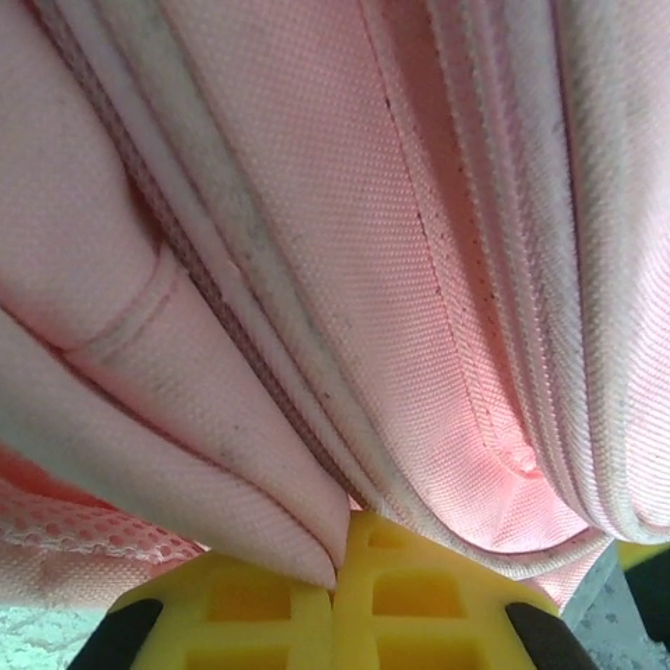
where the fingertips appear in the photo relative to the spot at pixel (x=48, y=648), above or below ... above
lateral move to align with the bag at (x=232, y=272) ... 1.2 cm left
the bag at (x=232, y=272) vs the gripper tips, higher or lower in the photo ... higher
